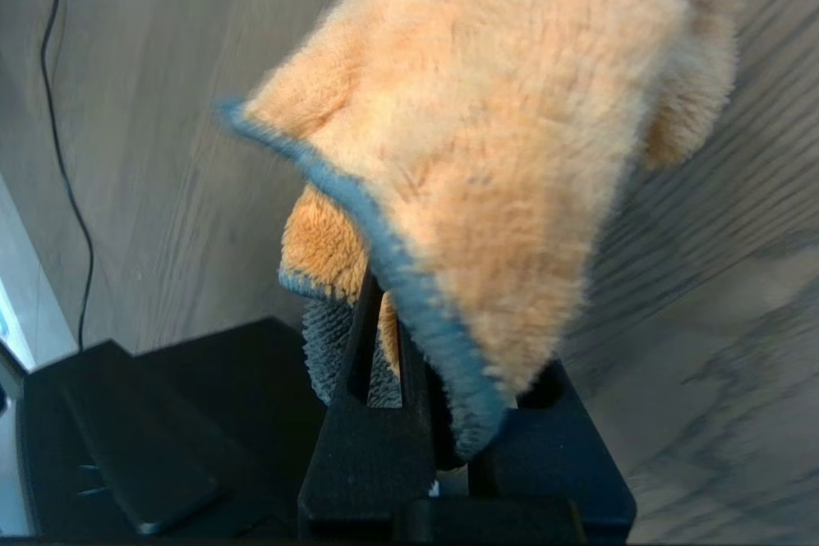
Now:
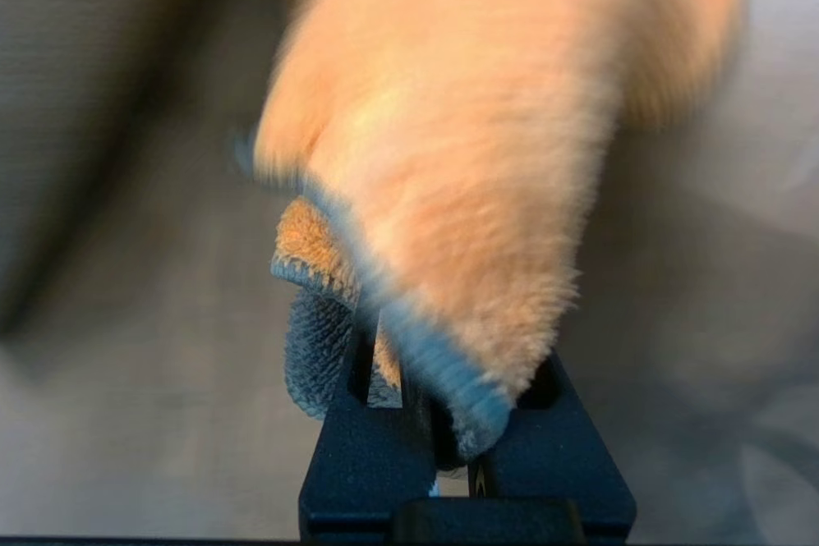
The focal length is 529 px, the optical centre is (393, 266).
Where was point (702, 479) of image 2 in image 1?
out of view
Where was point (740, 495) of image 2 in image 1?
out of view
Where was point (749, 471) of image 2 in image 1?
out of view
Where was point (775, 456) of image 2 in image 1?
out of view
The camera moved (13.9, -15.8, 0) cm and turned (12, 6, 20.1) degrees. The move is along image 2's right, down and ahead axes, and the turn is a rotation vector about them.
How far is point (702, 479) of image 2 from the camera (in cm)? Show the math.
Same point in image 1: out of view, so can't triangulate
Depth ≈ 13.2 cm
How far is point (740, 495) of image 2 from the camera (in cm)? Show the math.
Same point in image 1: out of view, so can't triangulate
Depth ≈ 12.8 cm
